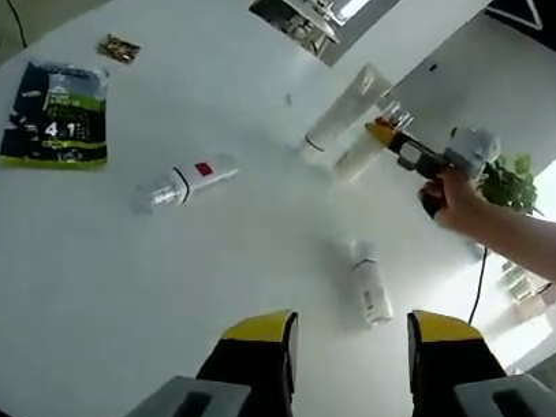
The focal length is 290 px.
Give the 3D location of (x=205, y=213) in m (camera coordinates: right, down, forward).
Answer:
(-0.072, 0.006, 0.281)

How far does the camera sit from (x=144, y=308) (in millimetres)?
190

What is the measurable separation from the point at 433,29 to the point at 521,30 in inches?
51.11

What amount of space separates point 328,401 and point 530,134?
9.461 feet

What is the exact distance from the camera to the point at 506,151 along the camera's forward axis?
2.027m

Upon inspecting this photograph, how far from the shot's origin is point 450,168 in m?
0.351

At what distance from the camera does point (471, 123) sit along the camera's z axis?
2.390 m

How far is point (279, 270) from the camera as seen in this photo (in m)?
0.294

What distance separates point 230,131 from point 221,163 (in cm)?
10.6

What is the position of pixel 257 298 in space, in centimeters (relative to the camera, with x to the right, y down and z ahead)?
(-2.1, 8.2, 25.7)

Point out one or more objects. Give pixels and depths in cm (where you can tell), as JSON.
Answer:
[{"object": "round white desk", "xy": [104, 286]}, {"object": "green printed packet", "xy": [55, 115]}, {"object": "tall white squeeze tube", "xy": [344, 105], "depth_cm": 39.5}, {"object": "red label", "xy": [205, 170], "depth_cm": 27.5}, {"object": "pale cap", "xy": [372, 290], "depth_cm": 32.6}, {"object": "small dark wrapper", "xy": [119, 48], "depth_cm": 32.7}]

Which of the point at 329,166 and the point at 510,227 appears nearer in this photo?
the point at 510,227

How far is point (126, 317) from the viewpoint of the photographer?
0.578 feet

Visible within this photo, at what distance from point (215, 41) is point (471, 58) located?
339.7cm

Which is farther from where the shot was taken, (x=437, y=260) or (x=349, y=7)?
(x=349, y=7)

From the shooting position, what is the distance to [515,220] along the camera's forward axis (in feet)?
0.950

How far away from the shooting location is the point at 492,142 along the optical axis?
12.06 inches

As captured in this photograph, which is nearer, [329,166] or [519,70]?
[329,166]
